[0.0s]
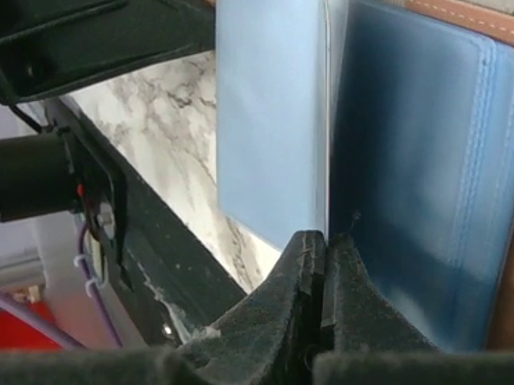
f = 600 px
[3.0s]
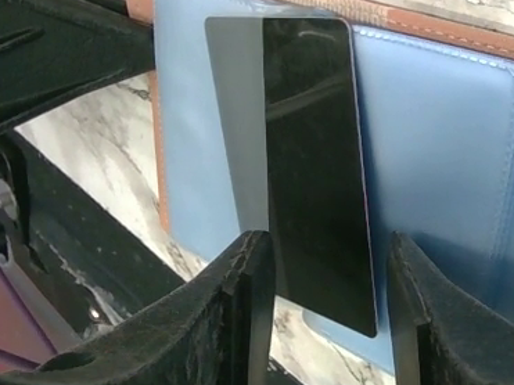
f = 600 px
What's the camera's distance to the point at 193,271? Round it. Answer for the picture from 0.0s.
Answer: ~0.33 m
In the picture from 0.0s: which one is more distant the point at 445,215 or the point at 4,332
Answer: the point at 4,332
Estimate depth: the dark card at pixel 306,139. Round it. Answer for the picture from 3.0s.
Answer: ~0.15 m
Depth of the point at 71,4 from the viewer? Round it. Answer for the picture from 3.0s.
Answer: ~0.19 m
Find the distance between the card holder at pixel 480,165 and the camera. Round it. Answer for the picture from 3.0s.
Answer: ~0.12 m
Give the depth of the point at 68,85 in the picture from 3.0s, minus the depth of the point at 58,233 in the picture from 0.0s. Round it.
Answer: -0.46 m
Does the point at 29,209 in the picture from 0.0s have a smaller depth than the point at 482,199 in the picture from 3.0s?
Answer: no
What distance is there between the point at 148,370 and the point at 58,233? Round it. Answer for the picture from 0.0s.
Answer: ~0.65 m
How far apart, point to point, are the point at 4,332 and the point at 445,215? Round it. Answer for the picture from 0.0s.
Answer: ~0.76 m
